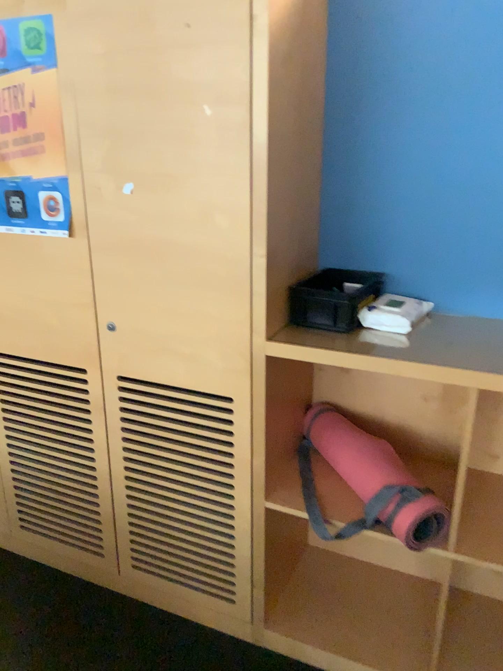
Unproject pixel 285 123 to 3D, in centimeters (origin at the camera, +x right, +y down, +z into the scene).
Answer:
(9, -53, 144)

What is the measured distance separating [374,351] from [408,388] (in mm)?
429

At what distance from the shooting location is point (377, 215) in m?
1.73

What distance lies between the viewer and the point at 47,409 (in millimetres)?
1952

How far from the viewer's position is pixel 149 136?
4.81ft

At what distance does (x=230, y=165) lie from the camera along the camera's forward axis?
1.39 metres

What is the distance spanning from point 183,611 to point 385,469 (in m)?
0.93

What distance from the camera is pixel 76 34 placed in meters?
1.48

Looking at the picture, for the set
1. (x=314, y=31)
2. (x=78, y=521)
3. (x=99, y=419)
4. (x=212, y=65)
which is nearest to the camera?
(x=212, y=65)

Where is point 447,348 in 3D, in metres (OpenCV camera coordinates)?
(0.53, 0.05, 1.50)

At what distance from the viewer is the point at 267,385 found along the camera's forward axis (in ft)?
5.15

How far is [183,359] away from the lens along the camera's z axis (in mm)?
1637

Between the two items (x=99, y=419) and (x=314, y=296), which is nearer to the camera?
(x=314, y=296)

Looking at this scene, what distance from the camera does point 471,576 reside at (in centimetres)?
196

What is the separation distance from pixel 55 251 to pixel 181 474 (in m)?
0.80

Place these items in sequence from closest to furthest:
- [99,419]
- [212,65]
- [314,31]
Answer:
[212,65], [314,31], [99,419]

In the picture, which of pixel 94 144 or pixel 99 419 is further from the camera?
pixel 99 419

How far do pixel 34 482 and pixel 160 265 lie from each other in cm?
109

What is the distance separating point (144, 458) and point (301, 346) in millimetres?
691

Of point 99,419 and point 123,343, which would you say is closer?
point 123,343

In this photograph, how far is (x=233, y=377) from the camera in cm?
159

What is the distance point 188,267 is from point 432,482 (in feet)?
3.39

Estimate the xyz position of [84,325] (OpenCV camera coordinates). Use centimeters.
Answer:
(-53, -1, 176)
